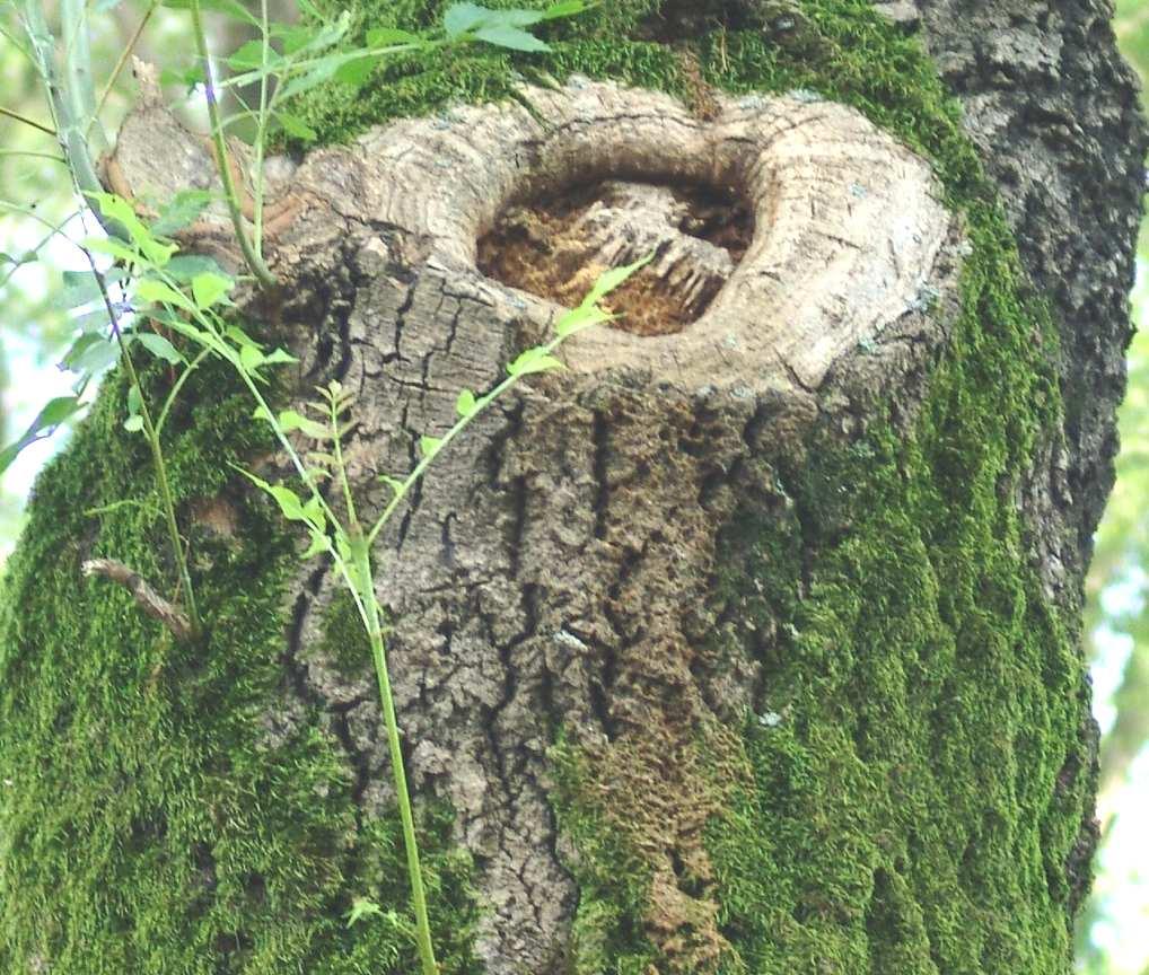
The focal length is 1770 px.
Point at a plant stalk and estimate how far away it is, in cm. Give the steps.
Location: (397, 763)
Opposite edges: (360, 538), (432, 973)
Size in the image = sqrt((432 - 360)^2 + (973 - 538)^2) = 441 px
Actual size ≈ 17.3 cm
Depth = focal length * actual size / size in the image = 1770 * 17.3 / 441 = 69.4 cm
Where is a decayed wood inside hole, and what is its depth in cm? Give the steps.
Location: (623, 236)
Opposite edges: (477, 247), (747, 247)
Size in the image = 747 - 477 = 270 px
Actual size ≈ 14.4 cm
Depth = focal length * actual size / size in the image = 1770 * 14.4 / 270 = 94.4 cm
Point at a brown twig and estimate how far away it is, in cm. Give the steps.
Location: (141, 595)
Opposite edges: (91, 559), (193, 633)
Size in the image = sqrt((193 - 91)^2 + (633 - 559)^2) = 126 px
Actual size ≈ 5.5 cm
Depth = focal length * actual size / size in the image = 1770 * 5.5 / 126 = 77.3 cm
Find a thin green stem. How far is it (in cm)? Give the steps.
Location: (156, 457)
Opposite edges: (84, 251), (198, 633)
Size in the image = sqrt((198 - 84)^2 + (633 - 251)^2) = 399 px
Actual size ≈ 17.9 cm
Depth = focal length * actual size / size in the image = 1770 * 17.9 / 399 = 79.4 cm
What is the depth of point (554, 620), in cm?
80.7
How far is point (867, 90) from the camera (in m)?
1.00
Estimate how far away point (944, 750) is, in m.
0.87
